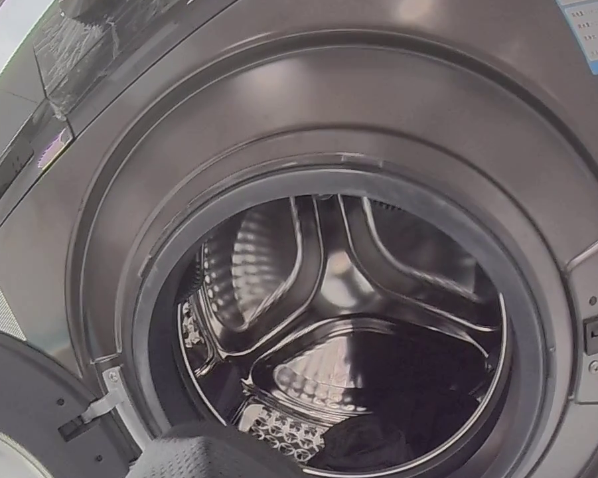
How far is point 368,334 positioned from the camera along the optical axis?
507 millimetres

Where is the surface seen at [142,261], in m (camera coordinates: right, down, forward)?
(-0.116, 0.014, 0.244)

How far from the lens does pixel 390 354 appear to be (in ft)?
1.634

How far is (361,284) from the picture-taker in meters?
0.496

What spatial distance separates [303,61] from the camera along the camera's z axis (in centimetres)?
19.7

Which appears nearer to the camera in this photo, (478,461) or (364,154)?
(364,154)

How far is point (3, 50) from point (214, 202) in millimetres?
1653

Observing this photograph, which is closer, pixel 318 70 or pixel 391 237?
pixel 318 70

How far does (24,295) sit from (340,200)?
0.405 metres

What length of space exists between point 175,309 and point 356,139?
0.213 m

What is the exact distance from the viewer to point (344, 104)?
201 mm

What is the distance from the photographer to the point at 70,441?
0.707 ft

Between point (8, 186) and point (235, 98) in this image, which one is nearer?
point (235, 98)

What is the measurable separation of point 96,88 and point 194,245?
13.3cm

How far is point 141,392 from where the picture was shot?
26.6cm

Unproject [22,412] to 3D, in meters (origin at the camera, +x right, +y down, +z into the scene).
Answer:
(-0.225, 0.138, 0.197)

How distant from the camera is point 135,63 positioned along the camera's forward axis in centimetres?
20.7

